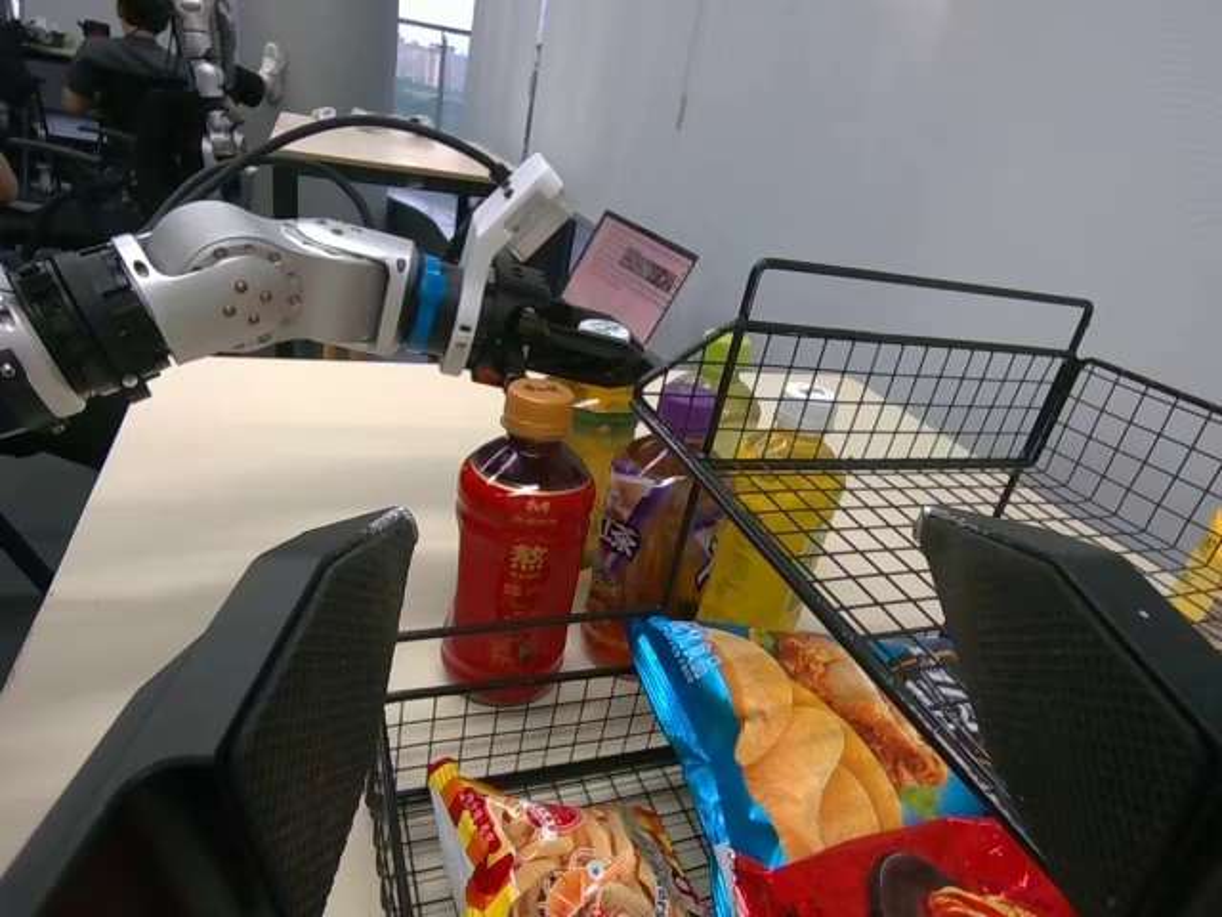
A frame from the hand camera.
(1) Which direction, left or right as seen by the camera, moves the gold cap at <537, 402> horizontally farther from the white-capped yellow bottle at <795, 491>?
Solution: Left.
(2) To drag a cursor across this photo from the gold cap at <537, 402> to the white-capped yellow bottle at <795, 491>, which way would you move the mouse, right or left?
Solution: Right.
